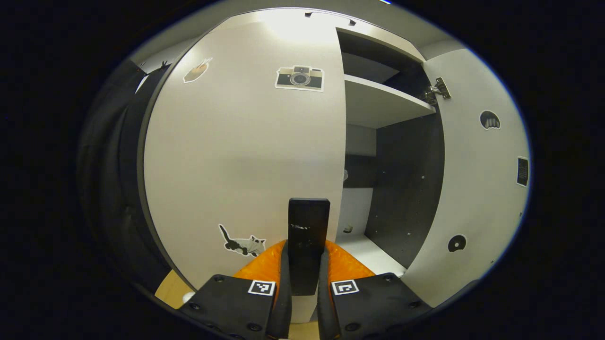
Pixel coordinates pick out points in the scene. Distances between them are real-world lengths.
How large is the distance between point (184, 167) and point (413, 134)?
1.489ft

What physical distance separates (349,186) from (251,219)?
1.213 ft

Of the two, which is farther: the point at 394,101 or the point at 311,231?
the point at 394,101

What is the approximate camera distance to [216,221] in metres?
0.145

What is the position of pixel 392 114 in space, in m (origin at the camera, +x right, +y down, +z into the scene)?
(0.230, -0.161, 0.310)

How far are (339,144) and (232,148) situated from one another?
0.112 m

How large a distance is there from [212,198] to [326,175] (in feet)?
0.418

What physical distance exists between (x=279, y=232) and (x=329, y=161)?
104 mm

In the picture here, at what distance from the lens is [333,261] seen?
0.092m

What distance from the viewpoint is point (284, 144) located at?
147mm

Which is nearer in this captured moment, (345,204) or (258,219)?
(258,219)

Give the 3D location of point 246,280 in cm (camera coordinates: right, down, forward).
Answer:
(-3.2, 7.2, 6.1)

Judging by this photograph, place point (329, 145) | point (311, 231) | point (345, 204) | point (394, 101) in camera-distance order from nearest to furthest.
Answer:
point (311, 231)
point (329, 145)
point (394, 101)
point (345, 204)

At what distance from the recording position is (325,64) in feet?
0.482

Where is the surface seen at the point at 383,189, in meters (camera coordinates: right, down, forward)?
(0.252, 0.064, 0.417)

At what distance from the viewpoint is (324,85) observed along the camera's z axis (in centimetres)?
14.8

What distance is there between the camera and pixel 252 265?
0.275 feet

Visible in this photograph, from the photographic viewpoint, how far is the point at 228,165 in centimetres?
14.3

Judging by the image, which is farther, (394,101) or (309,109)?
(394,101)

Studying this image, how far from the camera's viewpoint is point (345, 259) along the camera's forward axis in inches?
3.68

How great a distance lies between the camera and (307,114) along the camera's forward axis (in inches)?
5.81

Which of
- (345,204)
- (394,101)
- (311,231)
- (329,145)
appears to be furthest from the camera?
(345,204)

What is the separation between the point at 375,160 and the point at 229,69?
0.480 meters
